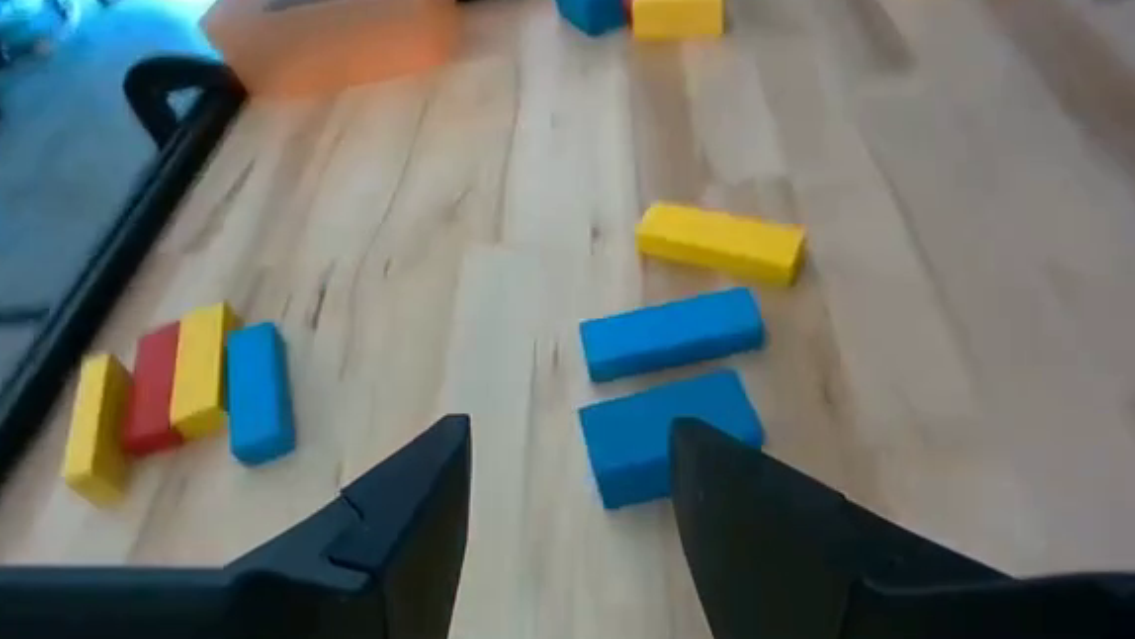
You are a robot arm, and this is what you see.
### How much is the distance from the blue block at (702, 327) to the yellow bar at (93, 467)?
Just about 0.278 metres.

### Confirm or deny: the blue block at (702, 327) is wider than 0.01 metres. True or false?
true

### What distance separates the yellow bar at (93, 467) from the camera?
The yellow bar at (93, 467) sits about 0.288 metres away.

